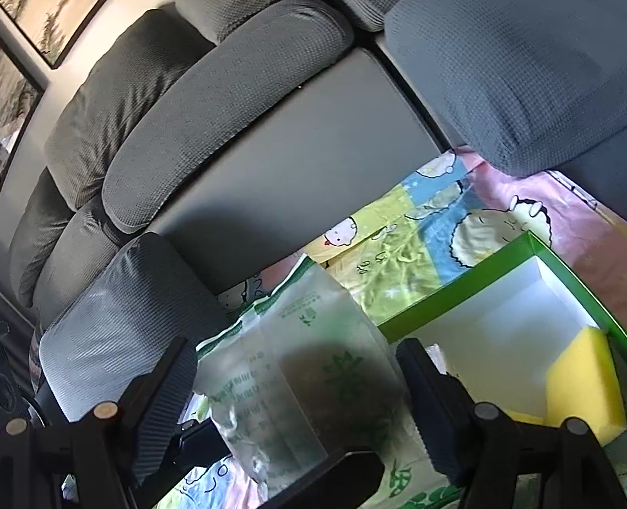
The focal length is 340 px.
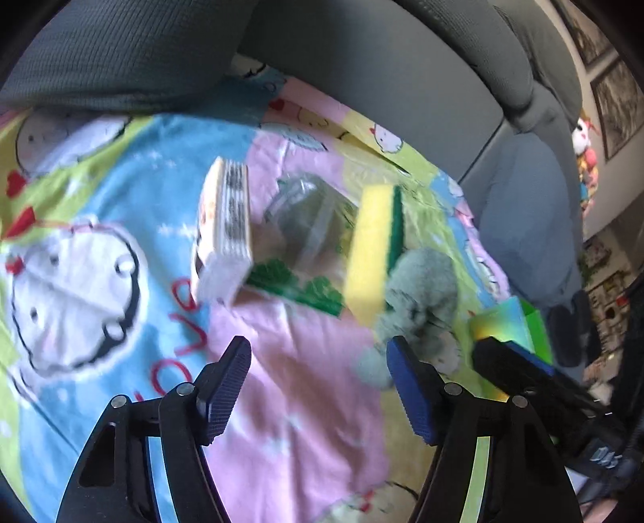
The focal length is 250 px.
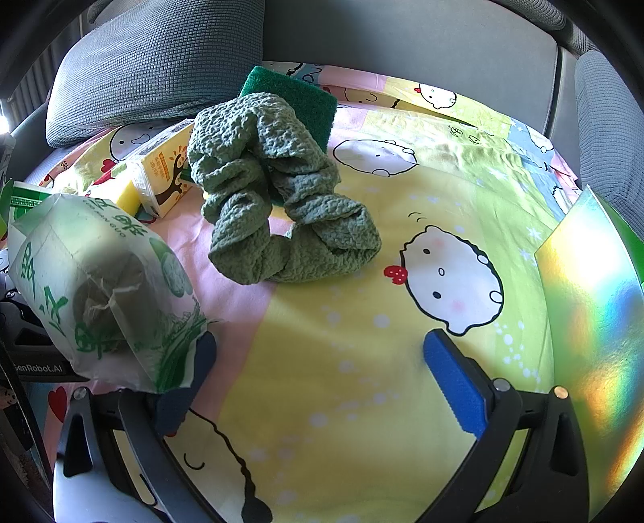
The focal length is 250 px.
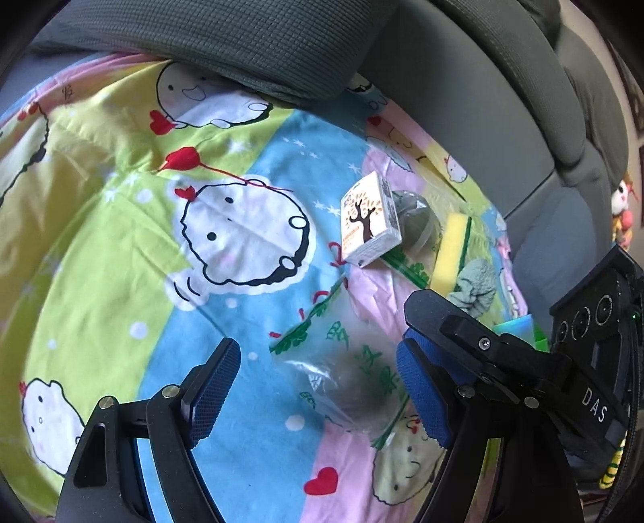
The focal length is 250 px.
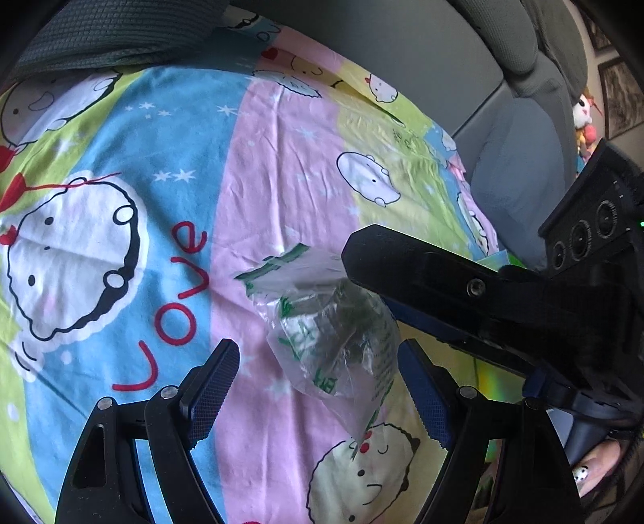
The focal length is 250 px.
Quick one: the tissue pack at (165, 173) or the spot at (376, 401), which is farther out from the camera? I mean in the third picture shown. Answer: the tissue pack at (165, 173)
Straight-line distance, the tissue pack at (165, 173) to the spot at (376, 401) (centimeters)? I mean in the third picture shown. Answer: 18.8 cm
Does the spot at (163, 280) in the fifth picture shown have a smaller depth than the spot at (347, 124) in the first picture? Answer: yes
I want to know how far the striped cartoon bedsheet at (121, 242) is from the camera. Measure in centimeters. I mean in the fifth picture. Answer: 10.4 cm
